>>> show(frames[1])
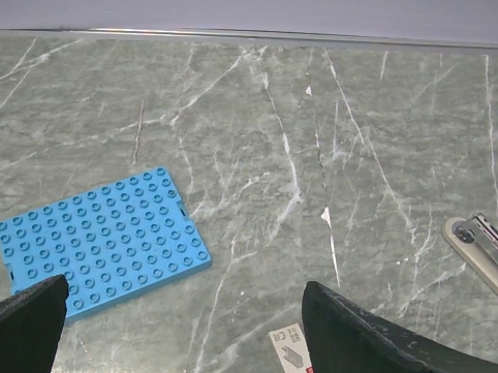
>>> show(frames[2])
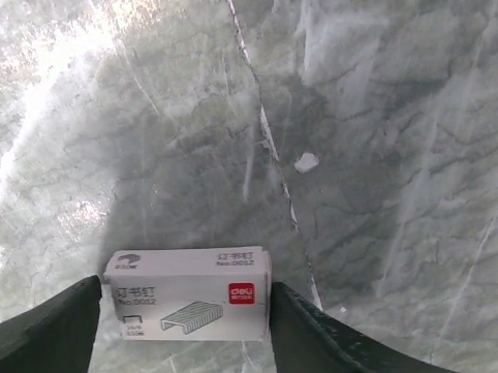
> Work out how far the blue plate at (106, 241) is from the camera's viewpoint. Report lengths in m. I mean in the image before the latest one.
0.411
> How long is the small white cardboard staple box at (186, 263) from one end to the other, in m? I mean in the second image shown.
0.053
